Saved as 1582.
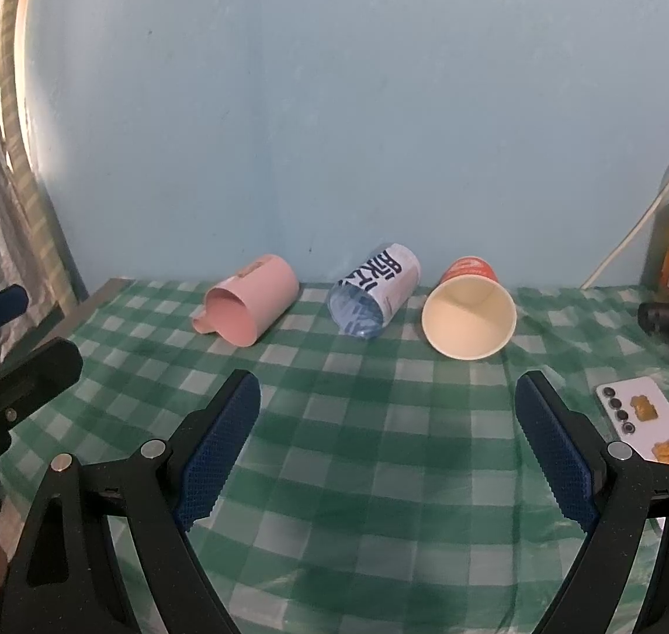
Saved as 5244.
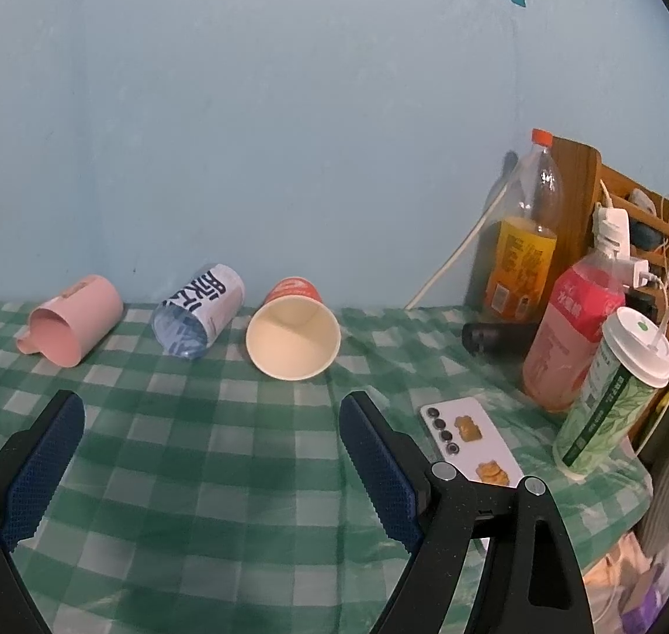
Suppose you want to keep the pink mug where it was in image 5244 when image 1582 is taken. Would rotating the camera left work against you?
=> Yes.
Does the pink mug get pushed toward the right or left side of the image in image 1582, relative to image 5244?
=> Right.
